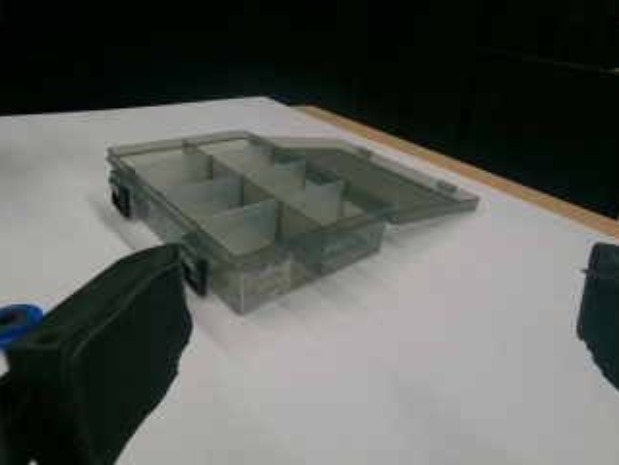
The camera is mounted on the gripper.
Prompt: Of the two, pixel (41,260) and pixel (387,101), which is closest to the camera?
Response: Pixel (41,260)

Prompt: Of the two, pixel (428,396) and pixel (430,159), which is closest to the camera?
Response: Pixel (428,396)

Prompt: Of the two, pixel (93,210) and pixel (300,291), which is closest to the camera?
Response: Pixel (300,291)

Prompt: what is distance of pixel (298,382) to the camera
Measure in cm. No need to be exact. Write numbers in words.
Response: Twenty-one centimetres

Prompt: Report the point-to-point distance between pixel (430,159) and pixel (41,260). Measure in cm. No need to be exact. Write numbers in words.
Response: Forty-seven centimetres

